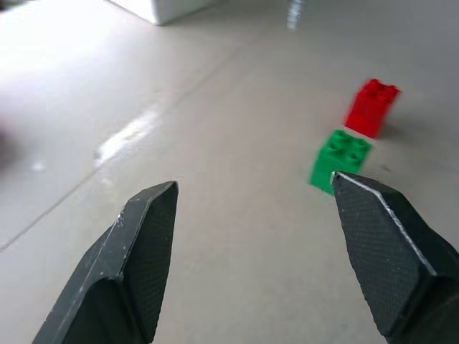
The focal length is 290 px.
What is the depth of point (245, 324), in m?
0.15
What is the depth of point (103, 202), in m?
0.21
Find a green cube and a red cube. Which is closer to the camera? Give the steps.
Green cube: at (343, 153), depth ≈ 20.0 cm
Red cube: at (374, 100), depth ≈ 23.4 cm
Compare the depths: 20.0 < 23.4
Answer: green cube
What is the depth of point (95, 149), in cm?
24.8
